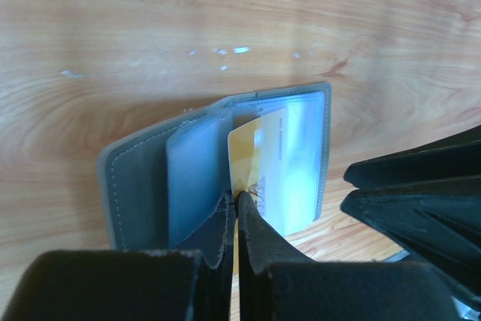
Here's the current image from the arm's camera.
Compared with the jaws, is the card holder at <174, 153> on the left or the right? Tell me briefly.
Easy: left.

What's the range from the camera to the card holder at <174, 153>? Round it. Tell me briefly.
11 centimetres from the camera.

